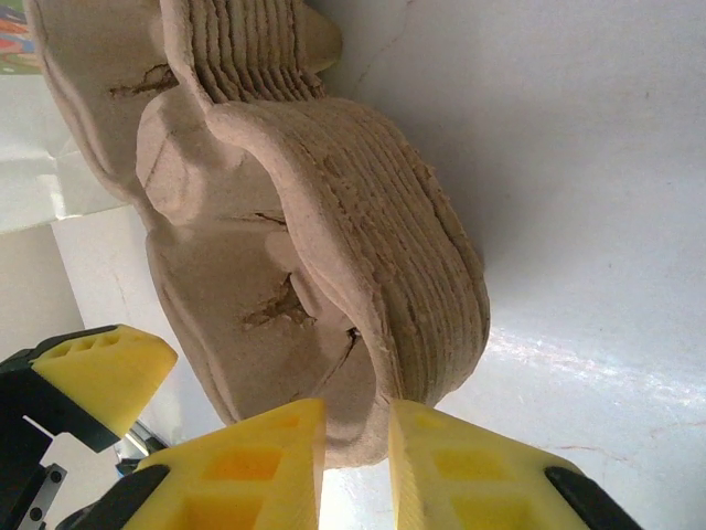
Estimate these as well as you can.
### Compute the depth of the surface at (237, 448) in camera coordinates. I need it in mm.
~71mm.

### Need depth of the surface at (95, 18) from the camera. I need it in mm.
~157mm.

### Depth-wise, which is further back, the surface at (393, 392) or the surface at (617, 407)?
The surface at (617, 407).

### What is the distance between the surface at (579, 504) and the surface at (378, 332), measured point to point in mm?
~47mm.

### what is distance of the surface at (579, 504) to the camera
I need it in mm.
~56mm.

